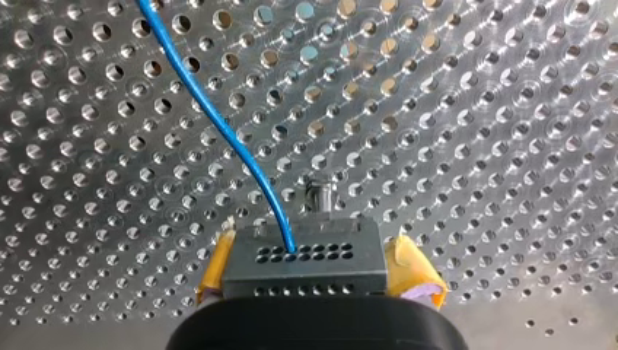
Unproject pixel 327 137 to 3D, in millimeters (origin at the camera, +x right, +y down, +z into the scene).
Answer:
(9, -27, 243)

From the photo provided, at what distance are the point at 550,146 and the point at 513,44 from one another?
64mm

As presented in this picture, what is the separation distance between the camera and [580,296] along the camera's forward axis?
0.300 metres

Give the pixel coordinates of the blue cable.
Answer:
(220, 123)

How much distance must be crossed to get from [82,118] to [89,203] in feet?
0.183

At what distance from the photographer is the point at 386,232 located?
0.902 feet

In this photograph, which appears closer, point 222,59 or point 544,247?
point 222,59

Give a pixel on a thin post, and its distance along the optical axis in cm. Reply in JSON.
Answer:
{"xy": [318, 197], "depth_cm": 25.6}

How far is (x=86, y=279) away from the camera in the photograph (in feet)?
0.978

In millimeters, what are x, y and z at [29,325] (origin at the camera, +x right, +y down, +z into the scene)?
(-206, 102, 322)

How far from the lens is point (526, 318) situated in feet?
1.023

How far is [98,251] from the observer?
0.940 feet

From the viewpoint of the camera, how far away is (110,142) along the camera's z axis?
0.247 m

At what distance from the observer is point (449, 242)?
0.913 ft

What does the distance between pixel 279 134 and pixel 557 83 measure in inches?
5.80

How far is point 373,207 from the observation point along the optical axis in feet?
0.873

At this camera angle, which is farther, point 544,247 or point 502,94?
point 544,247

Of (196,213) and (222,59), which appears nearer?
(222,59)

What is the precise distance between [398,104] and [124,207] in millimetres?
174

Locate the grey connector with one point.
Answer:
(302,258)
